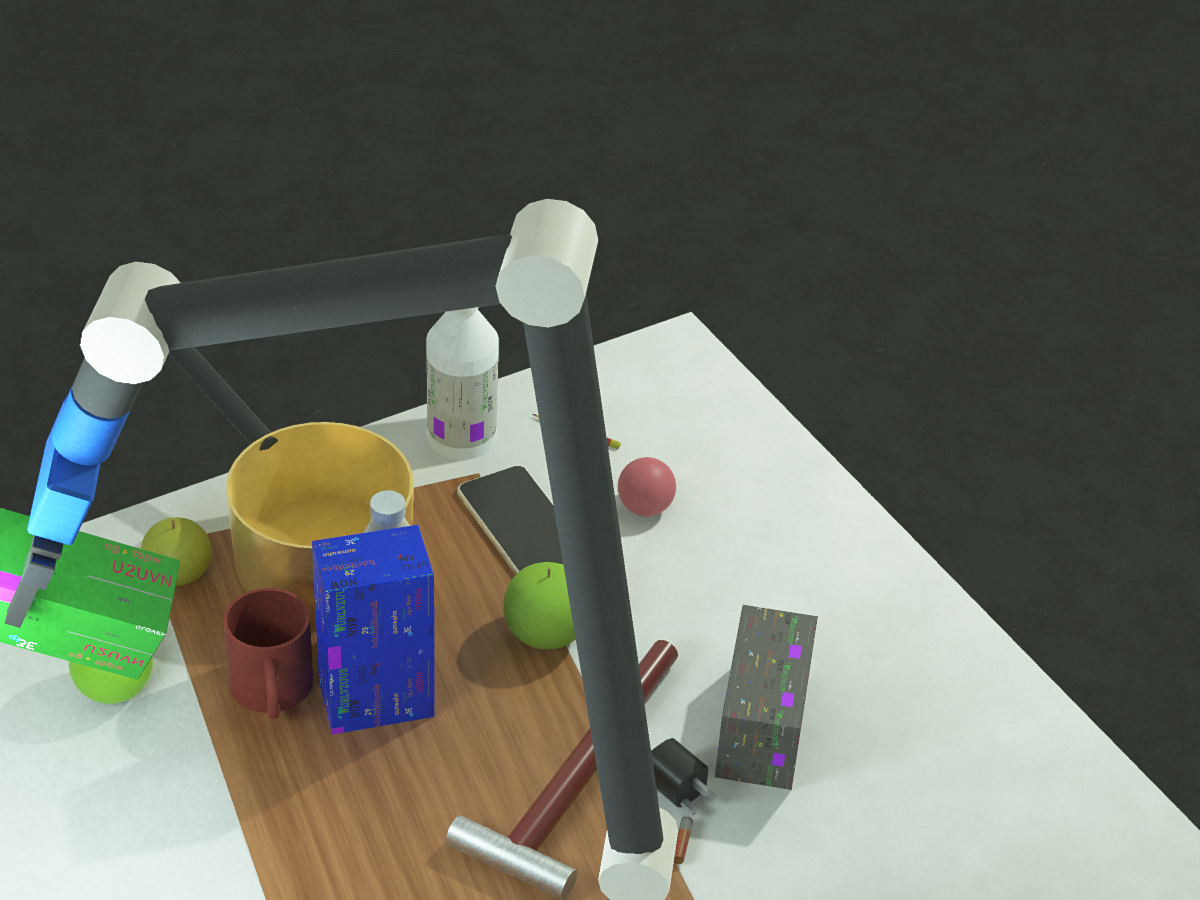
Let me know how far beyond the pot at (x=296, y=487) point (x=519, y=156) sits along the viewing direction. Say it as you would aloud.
one hundred ninety-five centimetres
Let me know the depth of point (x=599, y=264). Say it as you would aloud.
three hundred ninety-seven centimetres
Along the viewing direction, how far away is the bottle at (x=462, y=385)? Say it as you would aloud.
two hundred twenty-five centimetres
